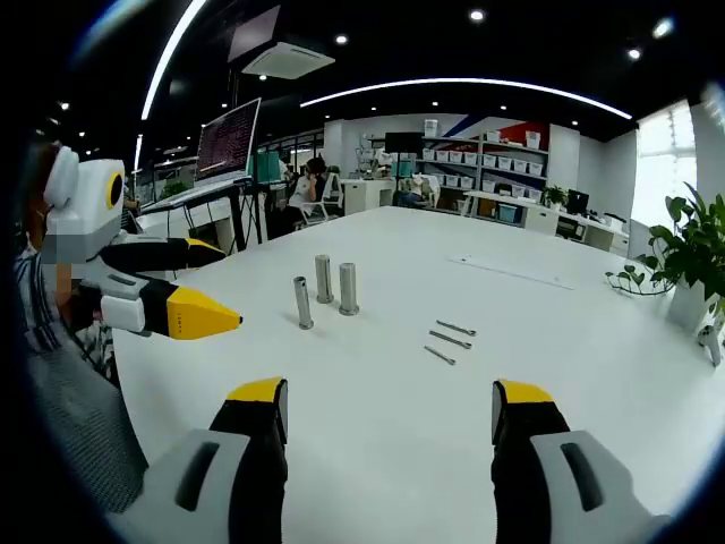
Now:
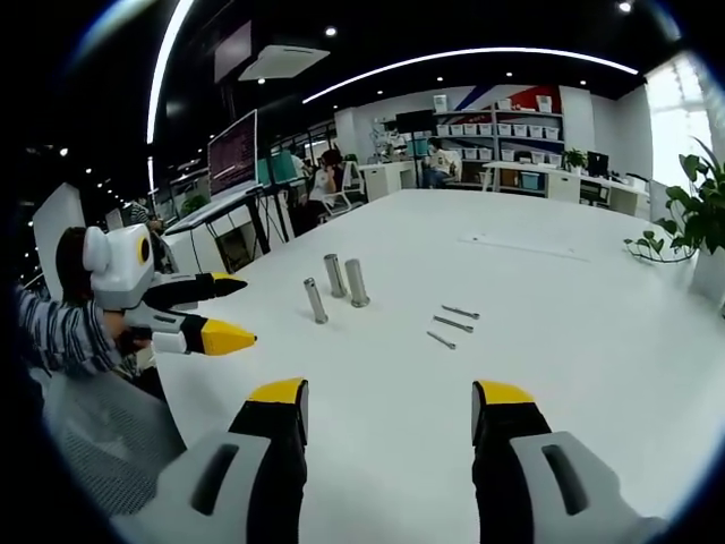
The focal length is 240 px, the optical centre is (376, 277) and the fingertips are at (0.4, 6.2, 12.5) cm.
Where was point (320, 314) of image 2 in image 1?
[305, 318]
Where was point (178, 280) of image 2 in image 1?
[146, 241]
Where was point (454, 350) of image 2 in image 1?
[453, 366]
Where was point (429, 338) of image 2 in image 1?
[426, 352]
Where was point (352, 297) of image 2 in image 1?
[341, 304]
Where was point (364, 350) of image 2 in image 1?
[357, 361]
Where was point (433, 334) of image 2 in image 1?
[430, 349]
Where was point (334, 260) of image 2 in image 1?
[326, 261]
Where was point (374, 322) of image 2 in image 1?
[365, 331]
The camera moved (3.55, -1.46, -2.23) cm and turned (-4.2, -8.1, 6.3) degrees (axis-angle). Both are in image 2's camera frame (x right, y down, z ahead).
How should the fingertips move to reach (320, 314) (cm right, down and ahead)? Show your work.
Same point in image 1: (305, 318)
Lens distortion: small
With the camera's turn undone = (305, 318) rotated by (4.2, 8.1, -6.3) degrees = (345, 305)
Shift in x = 345 - 320 = 25 px
Pixels from centre = 345 - 376 = -31 px
Depth = (focal length × move right - pixels from centre × move ahead) / shift = (240 × 3.55 - (-31) × (-2.23)) / 25 = (852 - 69.13) / 25 = 782.87 / 25 = 31.3 cm
Right of the camera ≈ -7.6 cm
Down from the camera ≈ 5.0 cm
Offset = (right, down, depth) - fingertips = (-7.6, 5.0, 31.3) - (0.4, 6.2, 12.5) = (-8.0, -1.2, 18.8) cm
Between the fingers? no
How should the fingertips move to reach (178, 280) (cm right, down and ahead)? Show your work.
Same point in image 1: (146, 241)
Lens distortion: too large to triangulate
Estimated depth ≈ 19.2 cm
Right of the camera ≈ -21.3 cm
Down from the camera ≈ 0.4 cm
Offset = (right, down, depth) - fingertips = (-21.3, 0.4, 19.2) - (0.4, 6.2, 12.5) = (-21.7, -5.8, 6.7) cm
Between the fingers? no
